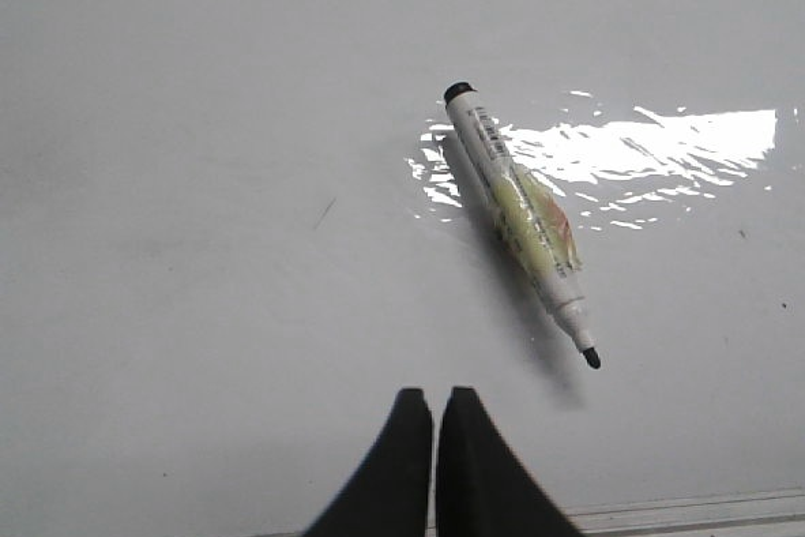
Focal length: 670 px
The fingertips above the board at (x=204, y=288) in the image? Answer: no
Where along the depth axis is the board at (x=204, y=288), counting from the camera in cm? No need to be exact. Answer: about 28 cm
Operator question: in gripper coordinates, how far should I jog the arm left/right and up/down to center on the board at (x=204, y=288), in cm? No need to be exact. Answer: left: 9 cm, then down: 4 cm
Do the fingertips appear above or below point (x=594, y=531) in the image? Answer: above
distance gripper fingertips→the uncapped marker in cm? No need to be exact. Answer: about 16 cm
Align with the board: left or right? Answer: left
